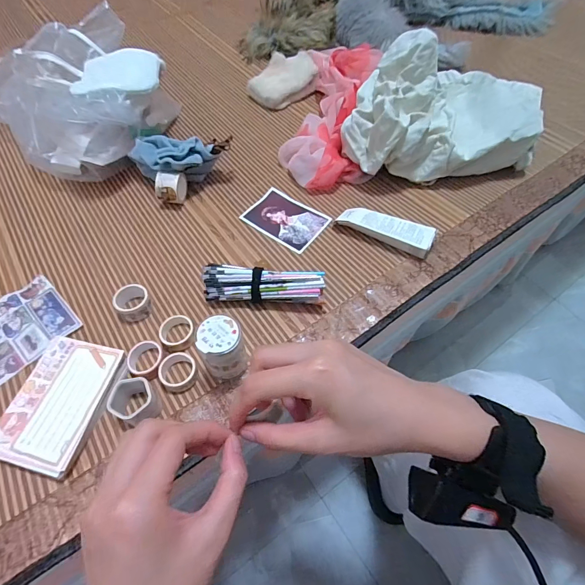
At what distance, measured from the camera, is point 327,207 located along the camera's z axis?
19.78 inches

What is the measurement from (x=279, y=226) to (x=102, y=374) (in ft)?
0.899

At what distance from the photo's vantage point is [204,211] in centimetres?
50.1

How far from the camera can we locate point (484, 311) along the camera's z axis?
0.932 m

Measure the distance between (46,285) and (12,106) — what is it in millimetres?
289

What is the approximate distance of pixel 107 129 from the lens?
514 mm

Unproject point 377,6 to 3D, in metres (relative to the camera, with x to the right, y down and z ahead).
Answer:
(0.166, -0.559, 0.687)

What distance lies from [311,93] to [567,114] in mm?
506

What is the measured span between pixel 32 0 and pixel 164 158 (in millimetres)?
801

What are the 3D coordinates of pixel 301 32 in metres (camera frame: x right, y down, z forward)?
(0.017, -0.519, 0.702)

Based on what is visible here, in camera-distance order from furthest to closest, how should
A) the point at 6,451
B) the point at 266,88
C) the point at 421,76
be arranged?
the point at 266,88 > the point at 421,76 > the point at 6,451

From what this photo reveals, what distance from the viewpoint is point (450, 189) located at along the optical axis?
0.509 m

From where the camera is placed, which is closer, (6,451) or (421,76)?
(6,451)

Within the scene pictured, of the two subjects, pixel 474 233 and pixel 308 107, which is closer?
pixel 474 233

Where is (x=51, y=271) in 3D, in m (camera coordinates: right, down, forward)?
(-0.307, -0.027, 0.448)

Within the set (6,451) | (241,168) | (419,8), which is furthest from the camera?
(419,8)

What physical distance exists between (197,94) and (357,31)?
0.349 metres

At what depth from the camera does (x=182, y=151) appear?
0.481 metres

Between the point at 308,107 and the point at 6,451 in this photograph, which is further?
the point at 308,107

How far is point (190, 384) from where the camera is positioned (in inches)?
14.10

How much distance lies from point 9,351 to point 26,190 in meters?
0.273

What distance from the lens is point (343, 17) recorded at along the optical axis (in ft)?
2.373

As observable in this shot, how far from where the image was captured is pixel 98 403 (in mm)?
338
